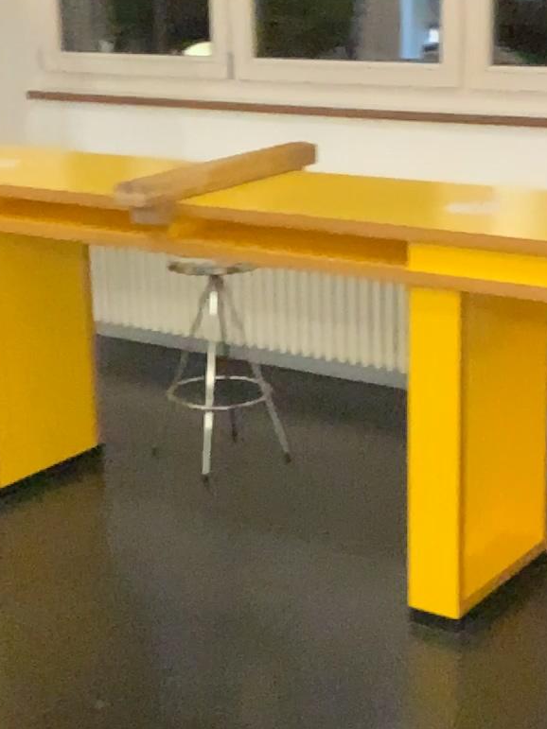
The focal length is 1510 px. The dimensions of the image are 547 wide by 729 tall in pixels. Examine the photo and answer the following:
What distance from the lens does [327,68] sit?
489cm

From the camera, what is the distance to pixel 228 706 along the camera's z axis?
9.80 ft

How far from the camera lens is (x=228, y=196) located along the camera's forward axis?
3.45 metres

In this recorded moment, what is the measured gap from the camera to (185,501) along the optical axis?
13.2ft

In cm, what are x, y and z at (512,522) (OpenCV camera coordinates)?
(53, 35, 341)

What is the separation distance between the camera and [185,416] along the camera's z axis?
466cm

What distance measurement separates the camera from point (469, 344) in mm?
3188

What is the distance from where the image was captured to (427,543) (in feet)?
10.7

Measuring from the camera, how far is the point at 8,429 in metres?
4.12

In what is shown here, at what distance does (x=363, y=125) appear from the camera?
188 inches

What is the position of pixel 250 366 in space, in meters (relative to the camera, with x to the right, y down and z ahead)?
(-0.08, 0.01, 4.83)
